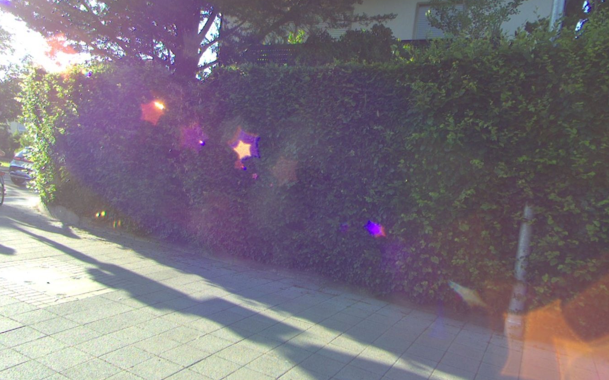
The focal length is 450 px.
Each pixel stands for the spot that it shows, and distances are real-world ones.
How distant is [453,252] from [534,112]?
1.67m

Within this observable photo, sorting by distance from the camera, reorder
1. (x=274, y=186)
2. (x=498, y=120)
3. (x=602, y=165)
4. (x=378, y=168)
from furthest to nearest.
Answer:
(x=274, y=186) → (x=378, y=168) → (x=498, y=120) → (x=602, y=165)

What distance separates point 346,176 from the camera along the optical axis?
573 centimetres

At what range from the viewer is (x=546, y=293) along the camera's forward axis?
4647mm

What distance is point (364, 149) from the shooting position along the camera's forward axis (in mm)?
5667

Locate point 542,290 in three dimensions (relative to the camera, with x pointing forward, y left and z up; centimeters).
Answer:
(464, -242, -99)

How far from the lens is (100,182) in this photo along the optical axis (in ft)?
25.9

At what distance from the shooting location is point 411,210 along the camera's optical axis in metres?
5.38

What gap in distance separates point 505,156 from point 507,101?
0.55m

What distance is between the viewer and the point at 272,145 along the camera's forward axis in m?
6.21

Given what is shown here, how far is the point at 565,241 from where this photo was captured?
15.3 feet

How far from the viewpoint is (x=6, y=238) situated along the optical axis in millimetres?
6833

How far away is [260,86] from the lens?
20.7 ft

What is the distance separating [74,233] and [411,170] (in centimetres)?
592

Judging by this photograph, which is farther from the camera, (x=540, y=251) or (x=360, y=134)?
(x=360, y=134)

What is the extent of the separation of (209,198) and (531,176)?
432 centimetres

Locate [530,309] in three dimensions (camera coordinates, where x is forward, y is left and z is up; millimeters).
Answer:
(4858, -2404, -1229)

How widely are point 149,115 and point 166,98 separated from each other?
0.42m

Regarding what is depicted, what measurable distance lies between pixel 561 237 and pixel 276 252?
3.50m

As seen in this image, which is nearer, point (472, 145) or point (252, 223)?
point (472, 145)

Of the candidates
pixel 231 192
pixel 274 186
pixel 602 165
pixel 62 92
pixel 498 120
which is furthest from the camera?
pixel 62 92

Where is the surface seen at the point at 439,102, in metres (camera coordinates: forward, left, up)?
(5.13, -1.52, 0.95)

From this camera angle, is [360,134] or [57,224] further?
[57,224]
